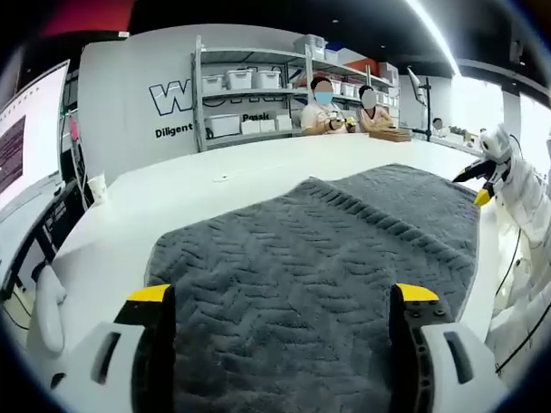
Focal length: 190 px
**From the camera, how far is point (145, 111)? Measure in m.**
1.87

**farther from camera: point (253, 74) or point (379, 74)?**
point (379, 74)

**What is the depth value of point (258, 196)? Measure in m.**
0.38

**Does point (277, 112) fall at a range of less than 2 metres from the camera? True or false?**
False

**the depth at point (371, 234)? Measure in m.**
0.23

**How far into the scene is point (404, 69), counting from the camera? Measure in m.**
3.57

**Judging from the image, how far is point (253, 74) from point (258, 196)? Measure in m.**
2.32

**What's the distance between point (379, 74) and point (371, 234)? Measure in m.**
5.49

